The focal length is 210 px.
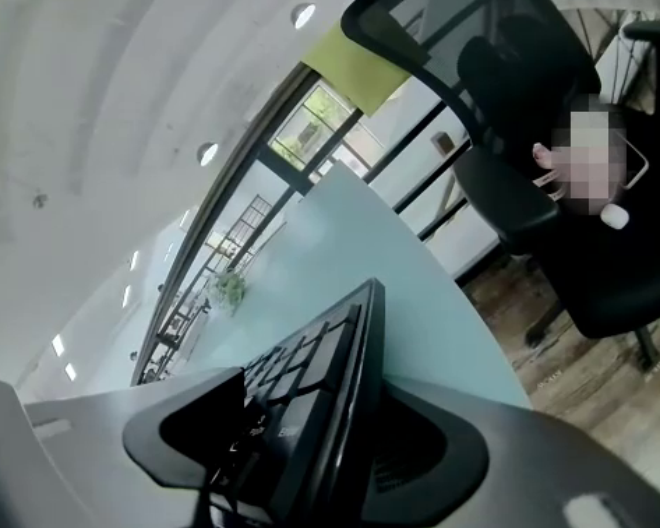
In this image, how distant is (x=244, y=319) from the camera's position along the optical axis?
0.38m

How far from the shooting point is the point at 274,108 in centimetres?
56.3

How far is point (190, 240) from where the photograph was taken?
76.9 centimetres

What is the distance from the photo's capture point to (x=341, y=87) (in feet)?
1.79

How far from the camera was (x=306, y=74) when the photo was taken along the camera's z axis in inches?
20.54

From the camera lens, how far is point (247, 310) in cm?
39.2

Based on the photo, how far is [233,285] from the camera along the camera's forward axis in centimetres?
46.9

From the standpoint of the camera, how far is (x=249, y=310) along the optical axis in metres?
0.38
